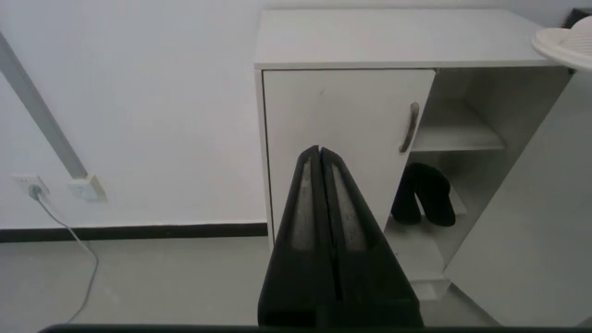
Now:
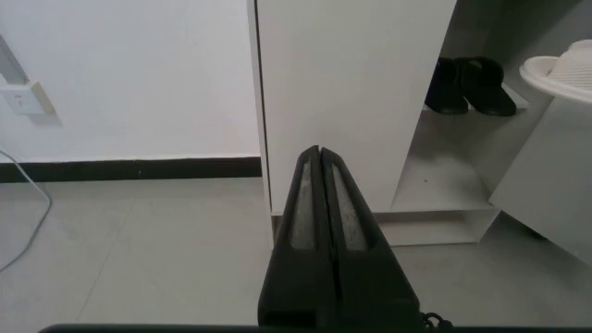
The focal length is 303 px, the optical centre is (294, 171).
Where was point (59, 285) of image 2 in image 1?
out of view
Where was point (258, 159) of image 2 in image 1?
[264, 223]
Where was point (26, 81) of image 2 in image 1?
[86, 176]
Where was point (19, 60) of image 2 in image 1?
[83, 163]
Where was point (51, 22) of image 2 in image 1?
[110, 140]
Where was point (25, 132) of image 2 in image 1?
[80, 207]
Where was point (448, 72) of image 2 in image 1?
[410, 182]
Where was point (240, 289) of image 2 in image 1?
out of view
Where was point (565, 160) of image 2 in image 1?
[489, 260]
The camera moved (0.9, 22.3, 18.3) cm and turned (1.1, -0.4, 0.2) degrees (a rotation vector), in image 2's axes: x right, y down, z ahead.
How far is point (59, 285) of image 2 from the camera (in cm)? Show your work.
Same point in image 1: out of view, so can't triangulate
Depth ≈ 61.5 cm
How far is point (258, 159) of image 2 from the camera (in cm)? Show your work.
Same point in image 1: (264, 223)
Lens distortion: small
Corrected for the turn = (264, 223) rotated by (-1.1, 0.4, -0.2) degrees = (266, 229)
Shift in y = 229 − 159 = 70 px
Pixels from centre = 229 − 171 = 58 px
Depth = (focal length × move down − pixels from centre × move ahead) ÷ shift = (303 × 22.3 − 58 × 18.3) ÷ 70 = (6756.9 − 1061.4) ÷ 70 = 5695.5 ÷ 70 = 81.4 cm
